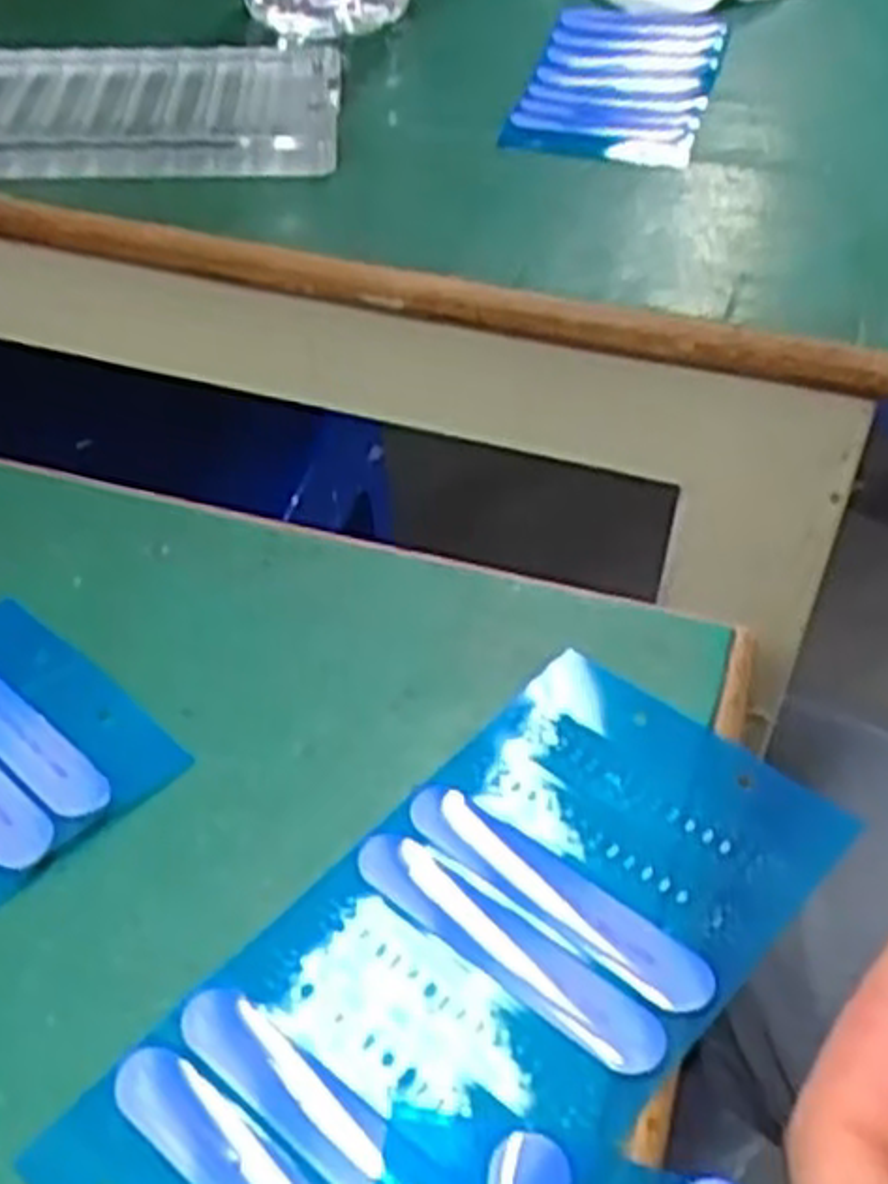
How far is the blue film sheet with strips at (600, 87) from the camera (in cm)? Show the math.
Edges: (501, 144), (725, 23)
Actual size ≈ 7.9 cm
Size in pixels = √((725 - 501)² + (144 - 23)²) = 255 px
Focal length ≈ 1300 px
Distance = focal length · actual size / size in pixels = 1300 · 7.9 / 255 = 40.3 cm
